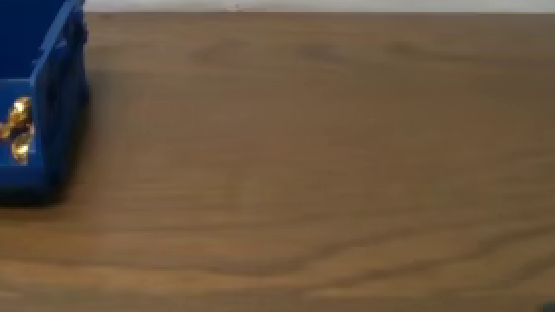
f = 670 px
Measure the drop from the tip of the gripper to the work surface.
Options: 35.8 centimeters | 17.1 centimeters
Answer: 17.1 centimeters
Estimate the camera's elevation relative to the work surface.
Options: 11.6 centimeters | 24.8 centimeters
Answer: 24.8 centimeters
